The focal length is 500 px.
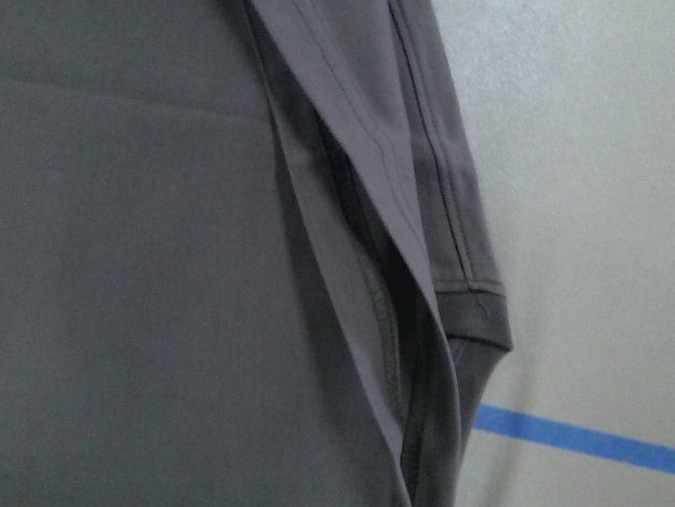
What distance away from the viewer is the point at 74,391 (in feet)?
0.61

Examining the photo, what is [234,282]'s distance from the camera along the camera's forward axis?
0.603ft

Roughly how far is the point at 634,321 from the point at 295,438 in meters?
0.14

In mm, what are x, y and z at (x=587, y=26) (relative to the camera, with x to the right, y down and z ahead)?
(97, -88, 194)

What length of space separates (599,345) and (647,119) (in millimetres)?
90

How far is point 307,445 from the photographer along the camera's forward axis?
0.18m

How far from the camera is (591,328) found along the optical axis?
7.64 inches

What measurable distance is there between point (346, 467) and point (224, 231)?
0.10 metres

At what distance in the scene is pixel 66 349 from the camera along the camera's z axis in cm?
18.3

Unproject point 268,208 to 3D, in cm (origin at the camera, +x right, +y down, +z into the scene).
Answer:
(-2.5, -1.6, 18.5)

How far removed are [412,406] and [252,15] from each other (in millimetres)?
155

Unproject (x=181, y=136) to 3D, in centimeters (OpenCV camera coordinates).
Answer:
(-5.7, -4.3, 18.3)

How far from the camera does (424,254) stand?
184 millimetres

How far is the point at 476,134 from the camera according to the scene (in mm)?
190

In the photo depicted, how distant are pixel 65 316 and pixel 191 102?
0.09 meters

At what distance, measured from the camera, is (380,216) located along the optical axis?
0.18m

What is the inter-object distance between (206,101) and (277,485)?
143 mm

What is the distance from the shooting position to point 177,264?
183 mm
